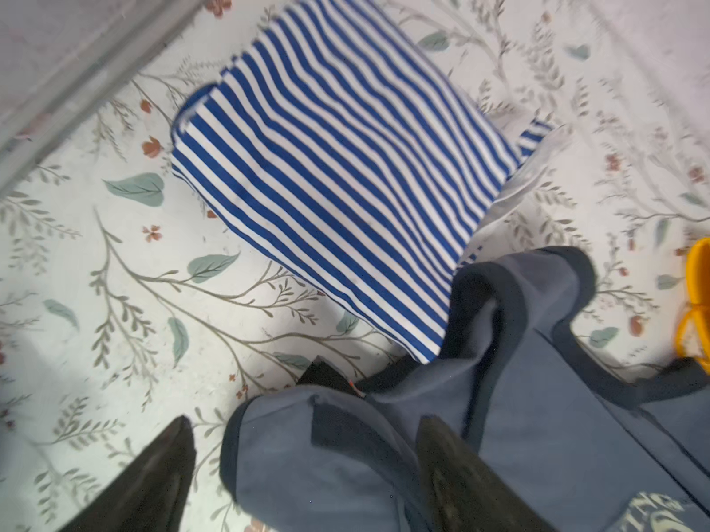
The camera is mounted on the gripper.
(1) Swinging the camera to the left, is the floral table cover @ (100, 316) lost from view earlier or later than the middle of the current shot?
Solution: Later.
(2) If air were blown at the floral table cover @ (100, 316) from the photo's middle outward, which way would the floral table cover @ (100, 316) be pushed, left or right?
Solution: Left.
